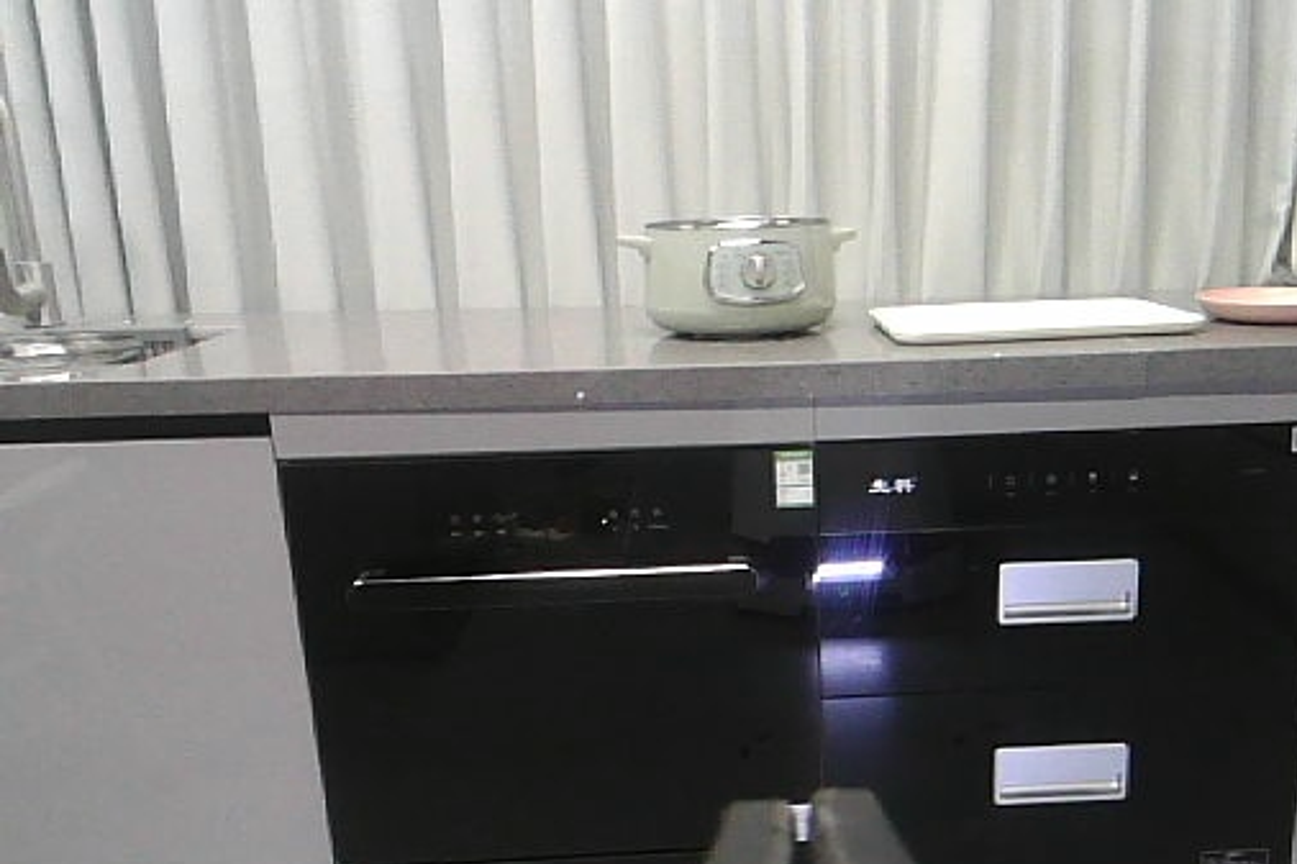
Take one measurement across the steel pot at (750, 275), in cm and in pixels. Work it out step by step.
True size: about 23.4 cm
Opposite edges: (647, 275), (834, 275)
Size in the image = 834 - 647 = 187 px
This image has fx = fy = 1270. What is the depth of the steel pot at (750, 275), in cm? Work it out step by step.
Depth = focal length * true size / size in the image = 1270 * 23.4 / 187 = 158.9 cm
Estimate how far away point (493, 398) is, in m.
1.352
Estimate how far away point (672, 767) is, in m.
1.396
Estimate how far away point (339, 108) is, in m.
1.919
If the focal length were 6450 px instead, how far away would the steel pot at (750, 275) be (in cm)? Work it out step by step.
Depth = focal length * true size / size in the image = 6450 * 23.4 / 187 = 807.1 cm
